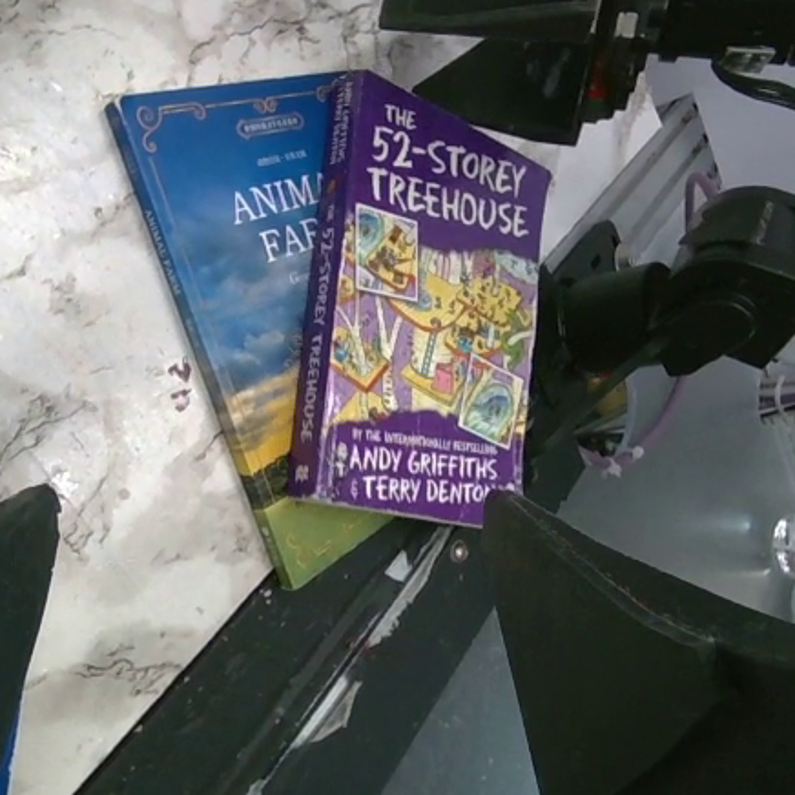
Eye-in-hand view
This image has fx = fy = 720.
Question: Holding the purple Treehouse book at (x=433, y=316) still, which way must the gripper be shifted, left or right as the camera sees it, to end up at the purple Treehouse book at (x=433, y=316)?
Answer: right

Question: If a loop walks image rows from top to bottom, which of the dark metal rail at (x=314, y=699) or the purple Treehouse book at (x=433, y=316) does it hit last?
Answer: the dark metal rail

